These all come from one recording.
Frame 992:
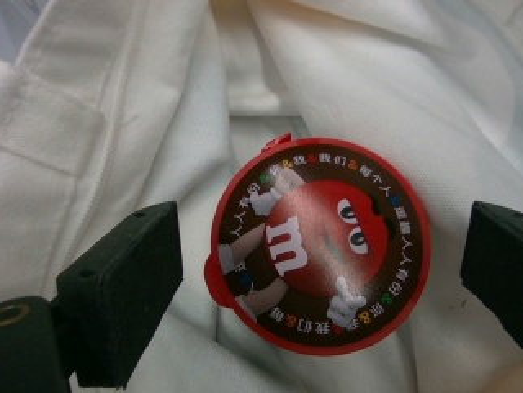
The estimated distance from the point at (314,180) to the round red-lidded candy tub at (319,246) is 2.0 cm.
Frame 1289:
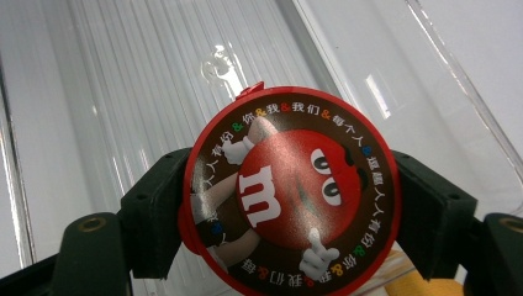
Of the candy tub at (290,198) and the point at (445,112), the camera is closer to the candy tub at (290,198).
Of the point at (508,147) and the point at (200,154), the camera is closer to the point at (200,154).
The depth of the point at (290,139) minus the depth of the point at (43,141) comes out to -7.8 cm.
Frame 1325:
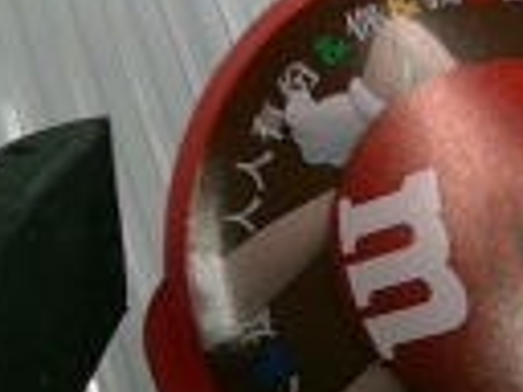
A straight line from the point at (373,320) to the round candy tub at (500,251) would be 1.3 cm long.
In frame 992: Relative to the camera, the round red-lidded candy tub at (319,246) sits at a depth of 9.8 cm.
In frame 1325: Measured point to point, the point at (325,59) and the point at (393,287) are 2.1 cm apart.
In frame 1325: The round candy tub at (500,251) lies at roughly 7.7 cm from the camera.
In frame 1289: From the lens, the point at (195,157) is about 7.8 cm away.
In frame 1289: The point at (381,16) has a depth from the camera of 20.1 cm.
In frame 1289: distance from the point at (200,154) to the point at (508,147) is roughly 21.0 cm
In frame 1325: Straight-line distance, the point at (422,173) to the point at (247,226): 1.6 cm.
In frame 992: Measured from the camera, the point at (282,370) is 14.3 cm away.
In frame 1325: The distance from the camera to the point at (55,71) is 17.2 cm.
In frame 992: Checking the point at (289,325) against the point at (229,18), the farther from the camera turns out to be the point at (229,18).
